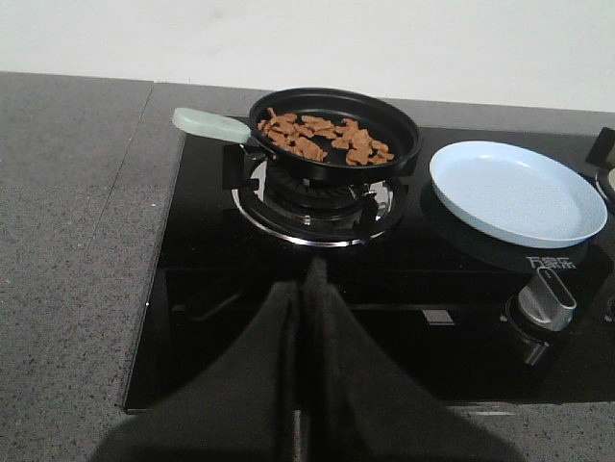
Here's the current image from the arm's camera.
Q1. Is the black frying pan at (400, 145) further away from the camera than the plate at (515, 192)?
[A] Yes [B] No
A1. B

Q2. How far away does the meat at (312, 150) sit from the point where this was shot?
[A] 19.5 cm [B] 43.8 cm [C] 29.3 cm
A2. B

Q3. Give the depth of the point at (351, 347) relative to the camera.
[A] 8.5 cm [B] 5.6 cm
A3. A

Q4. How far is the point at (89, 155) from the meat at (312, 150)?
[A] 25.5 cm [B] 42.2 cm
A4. A

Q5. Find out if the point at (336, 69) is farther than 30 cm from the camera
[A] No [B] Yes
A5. B

